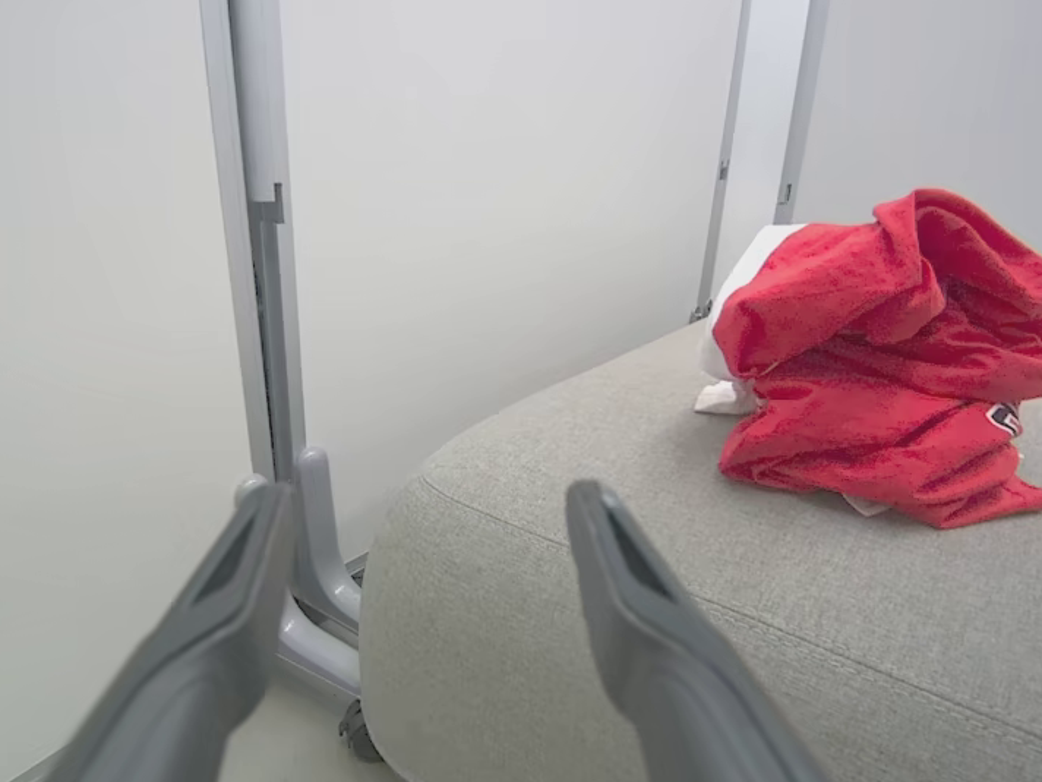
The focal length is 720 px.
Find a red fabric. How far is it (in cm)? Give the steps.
Pixel: (884, 331)
Edge pixels: (875, 499), (900, 200)
Size in pixels = sqrt((900 - 875)**2 + (499 - 200)**2) = 300 px
Physical size ~ 14.3 cm
Depth = focal length * physical size / size in pixels = 720 * 14.3 / 300 = 34.3 cm
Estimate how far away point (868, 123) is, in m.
1.203
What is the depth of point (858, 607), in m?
0.323
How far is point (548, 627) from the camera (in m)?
0.392
